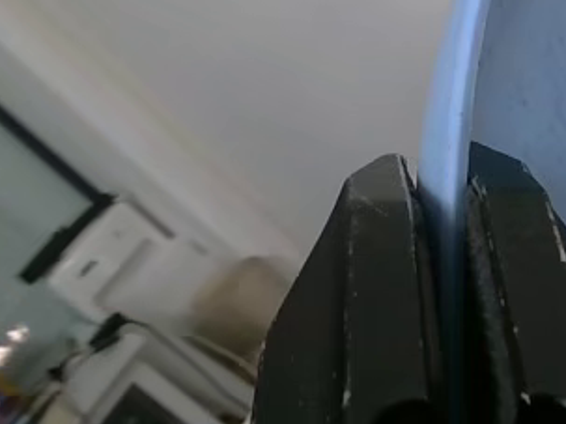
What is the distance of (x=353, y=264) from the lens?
0.229 ft

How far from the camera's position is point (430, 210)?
7.8cm

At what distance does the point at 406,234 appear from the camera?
2.84 inches

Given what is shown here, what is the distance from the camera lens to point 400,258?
70 millimetres

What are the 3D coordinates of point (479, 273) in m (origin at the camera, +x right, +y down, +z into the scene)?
(0.019, 0.006, 0.070)

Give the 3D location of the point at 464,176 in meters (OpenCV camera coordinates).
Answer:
(0.019, -0.004, 0.077)

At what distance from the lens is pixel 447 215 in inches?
3.01

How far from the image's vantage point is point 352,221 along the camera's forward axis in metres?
0.073

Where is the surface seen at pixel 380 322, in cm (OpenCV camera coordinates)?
(0.9, 1.0, 6.5)

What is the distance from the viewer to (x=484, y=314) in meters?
0.068

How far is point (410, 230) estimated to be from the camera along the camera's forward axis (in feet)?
0.239

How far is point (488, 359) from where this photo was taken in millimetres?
66
